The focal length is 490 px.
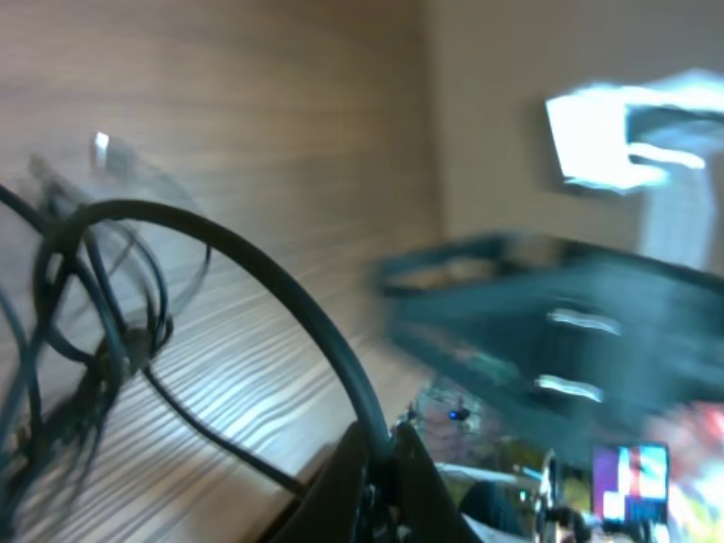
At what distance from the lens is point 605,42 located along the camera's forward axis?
707 mm

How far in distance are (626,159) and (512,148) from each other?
2.204ft

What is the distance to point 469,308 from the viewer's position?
15.3 cm

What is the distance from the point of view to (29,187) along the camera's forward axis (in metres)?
0.29

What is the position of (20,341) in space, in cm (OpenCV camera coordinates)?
(-19.6, 4.0, 28.8)

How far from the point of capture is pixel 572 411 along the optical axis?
15.1 centimetres

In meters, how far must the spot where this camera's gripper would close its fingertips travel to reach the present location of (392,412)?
0.65

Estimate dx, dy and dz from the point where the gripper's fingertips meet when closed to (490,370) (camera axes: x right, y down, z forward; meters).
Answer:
(0.038, -0.002, 0.060)

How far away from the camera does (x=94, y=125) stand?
32.3 cm

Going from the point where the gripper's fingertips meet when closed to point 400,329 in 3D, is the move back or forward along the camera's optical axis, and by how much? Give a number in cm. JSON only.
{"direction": "forward", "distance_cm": 6.3}

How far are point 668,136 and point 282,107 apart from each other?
1.255 ft

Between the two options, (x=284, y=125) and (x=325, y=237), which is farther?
(x=325, y=237)

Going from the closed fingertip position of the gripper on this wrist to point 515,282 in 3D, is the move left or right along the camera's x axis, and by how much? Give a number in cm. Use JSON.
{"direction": "right", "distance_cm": 4.3}

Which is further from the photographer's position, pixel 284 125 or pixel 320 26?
pixel 320 26

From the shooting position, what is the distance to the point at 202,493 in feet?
1.34

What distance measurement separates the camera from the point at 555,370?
0.15 meters

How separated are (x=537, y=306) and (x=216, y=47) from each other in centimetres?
37.2

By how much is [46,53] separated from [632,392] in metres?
0.35

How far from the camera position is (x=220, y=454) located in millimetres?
426

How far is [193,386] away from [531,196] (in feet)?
2.08

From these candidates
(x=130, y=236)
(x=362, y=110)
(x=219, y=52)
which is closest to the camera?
(x=130, y=236)

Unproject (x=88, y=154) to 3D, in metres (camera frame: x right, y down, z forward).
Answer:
(-0.175, -0.075, 0.321)

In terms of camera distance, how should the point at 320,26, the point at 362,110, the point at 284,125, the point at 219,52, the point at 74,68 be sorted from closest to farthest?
the point at 74,68
the point at 219,52
the point at 284,125
the point at 320,26
the point at 362,110

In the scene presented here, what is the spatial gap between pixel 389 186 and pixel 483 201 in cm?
24.0

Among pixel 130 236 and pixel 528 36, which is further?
pixel 528 36

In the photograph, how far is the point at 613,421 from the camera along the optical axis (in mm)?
149

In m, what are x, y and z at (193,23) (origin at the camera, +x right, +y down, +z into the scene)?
(-0.132, -0.196, 0.391)
